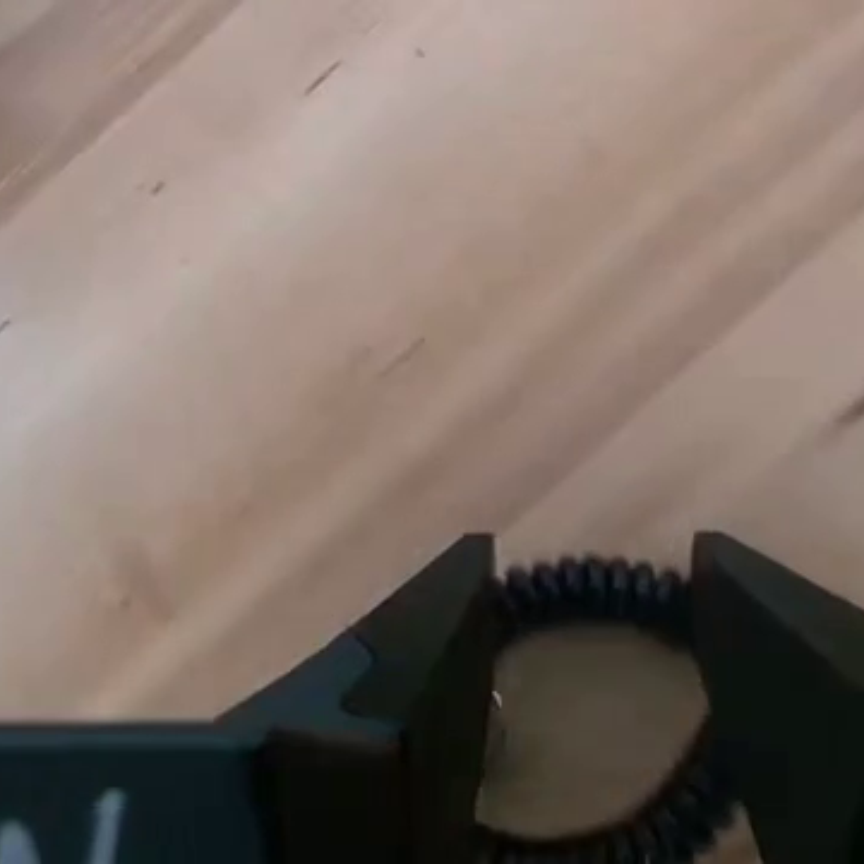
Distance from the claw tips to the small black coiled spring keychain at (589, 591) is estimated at 0.3 cm.
